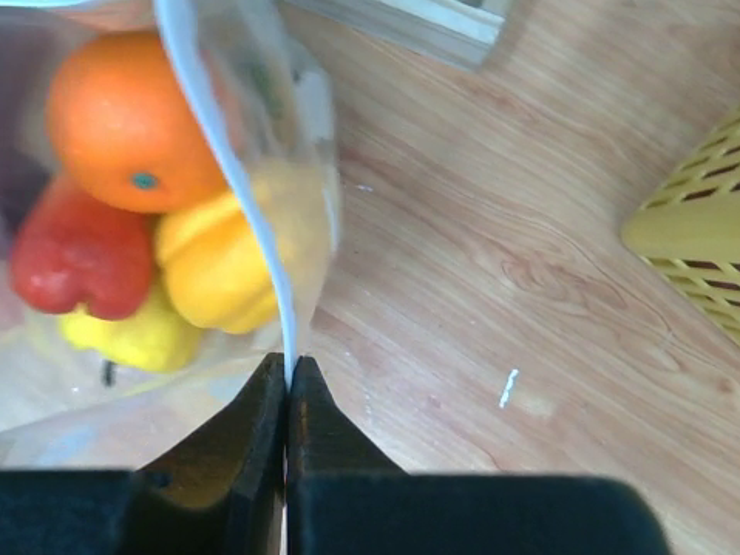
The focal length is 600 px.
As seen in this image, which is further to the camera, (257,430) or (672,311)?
(672,311)

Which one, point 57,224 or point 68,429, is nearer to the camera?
point 57,224

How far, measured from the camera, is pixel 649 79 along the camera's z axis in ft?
1.270

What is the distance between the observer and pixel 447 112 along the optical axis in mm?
383

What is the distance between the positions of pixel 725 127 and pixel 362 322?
23.6cm

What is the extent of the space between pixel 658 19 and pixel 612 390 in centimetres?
23.1

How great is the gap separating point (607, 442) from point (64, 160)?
354 mm

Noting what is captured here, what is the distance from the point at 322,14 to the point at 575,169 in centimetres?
18.5

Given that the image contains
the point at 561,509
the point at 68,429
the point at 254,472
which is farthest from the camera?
the point at 68,429

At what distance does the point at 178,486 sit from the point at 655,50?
1.338 feet

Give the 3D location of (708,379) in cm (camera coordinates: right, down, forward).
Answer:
(21.3, 6.5, 39.6)

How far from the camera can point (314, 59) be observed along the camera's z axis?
0.374 metres

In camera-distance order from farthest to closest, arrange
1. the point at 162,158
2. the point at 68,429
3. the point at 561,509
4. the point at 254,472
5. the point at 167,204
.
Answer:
the point at 68,429
the point at 167,204
the point at 162,158
the point at 254,472
the point at 561,509

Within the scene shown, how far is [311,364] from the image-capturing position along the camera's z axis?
137 millimetres

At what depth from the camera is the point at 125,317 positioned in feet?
0.943

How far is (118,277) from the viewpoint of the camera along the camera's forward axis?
272 millimetres

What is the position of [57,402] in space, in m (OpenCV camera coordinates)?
(-0.208, 0.083, 0.380)

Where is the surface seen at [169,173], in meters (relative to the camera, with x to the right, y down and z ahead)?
(-0.081, -0.042, 0.236)

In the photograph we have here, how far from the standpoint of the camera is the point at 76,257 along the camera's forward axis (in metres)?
0.262

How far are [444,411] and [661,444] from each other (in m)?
0.140

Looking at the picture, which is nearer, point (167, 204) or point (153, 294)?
point (167, 204)

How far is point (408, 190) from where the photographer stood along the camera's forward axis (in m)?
0.384

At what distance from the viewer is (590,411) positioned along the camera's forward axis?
0.394 meters
